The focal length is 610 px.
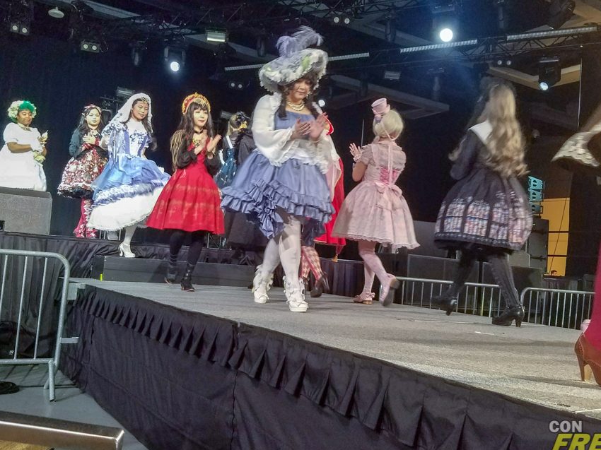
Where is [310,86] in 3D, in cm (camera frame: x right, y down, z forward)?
(7, -89, 390)

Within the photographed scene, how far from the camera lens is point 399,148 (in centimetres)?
542

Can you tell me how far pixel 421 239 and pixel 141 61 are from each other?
6.05 meters

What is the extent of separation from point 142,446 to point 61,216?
913 centimetres

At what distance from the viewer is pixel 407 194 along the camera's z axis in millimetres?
14524

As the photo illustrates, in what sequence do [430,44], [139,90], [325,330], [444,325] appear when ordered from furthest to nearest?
1. [139,90]
2. [430,44]
3. [444,325]
4. [325,330]

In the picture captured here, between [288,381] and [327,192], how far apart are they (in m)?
1.61

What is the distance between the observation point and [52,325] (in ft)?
19.6

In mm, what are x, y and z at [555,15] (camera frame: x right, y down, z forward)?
(3391, -2784, 8057)

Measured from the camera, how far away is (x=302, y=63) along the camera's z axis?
3706 mm

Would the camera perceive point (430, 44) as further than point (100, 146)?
Yes

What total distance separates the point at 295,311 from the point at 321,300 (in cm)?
150

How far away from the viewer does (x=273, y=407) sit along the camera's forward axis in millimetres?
2491

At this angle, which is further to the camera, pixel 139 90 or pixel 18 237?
pixel 139 90

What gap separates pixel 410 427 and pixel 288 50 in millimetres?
2903

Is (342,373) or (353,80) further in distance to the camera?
(353,80)

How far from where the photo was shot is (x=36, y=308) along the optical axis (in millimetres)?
6175

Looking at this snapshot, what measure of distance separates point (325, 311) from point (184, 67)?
9.93 meters

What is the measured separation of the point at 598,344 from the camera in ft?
5.70

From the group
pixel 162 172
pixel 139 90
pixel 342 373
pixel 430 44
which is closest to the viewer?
pixel 342 373

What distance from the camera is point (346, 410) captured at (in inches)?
79.3

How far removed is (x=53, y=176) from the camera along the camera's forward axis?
11610 millimetres

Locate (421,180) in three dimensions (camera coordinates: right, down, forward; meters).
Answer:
(2.88, -1.06, 14.47)
